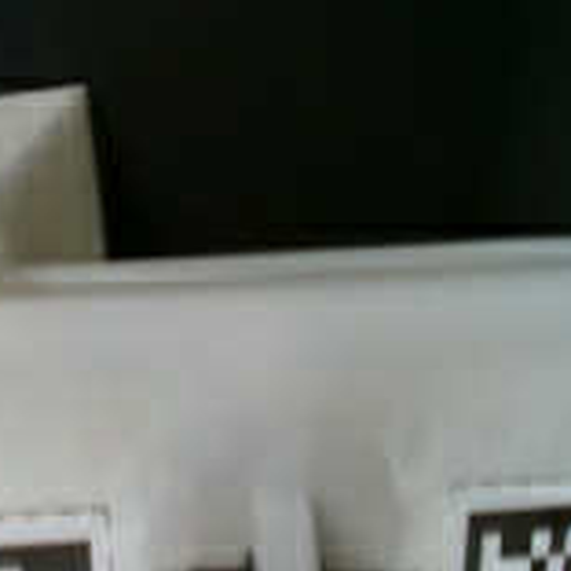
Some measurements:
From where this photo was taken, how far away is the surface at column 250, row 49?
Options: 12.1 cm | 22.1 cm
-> 12.1 cm
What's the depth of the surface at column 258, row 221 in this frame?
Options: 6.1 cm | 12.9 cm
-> 12.9 cm
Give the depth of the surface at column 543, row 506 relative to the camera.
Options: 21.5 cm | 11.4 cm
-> 11.4 cm
